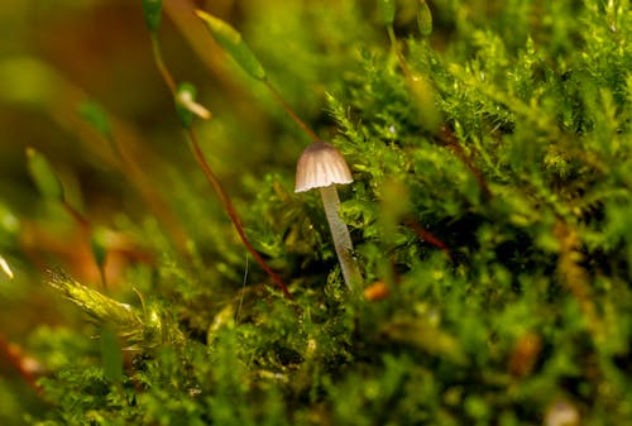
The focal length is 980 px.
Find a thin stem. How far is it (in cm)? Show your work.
Position in the image: (212, 176)
Opposite edges: (152, 34), (288, 297)
Apparent span = sqrt((288 - 152)^2 + (297 - 34)^2) = 296 px
Actual span ≈ 1.8 cm
Distance from the camera = focal length * actual span / apparent span = 980 * 1.8 / 296 = 6.0 cm
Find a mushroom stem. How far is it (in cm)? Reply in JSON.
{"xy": [340, 238], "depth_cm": 5.5}
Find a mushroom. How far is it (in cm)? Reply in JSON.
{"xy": [326, 180], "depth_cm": 5.3}
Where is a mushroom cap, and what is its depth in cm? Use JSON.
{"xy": [321, 167], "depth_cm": 5.3}
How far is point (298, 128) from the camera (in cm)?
7.2
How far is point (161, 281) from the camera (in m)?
0.067
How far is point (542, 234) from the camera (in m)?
0.049
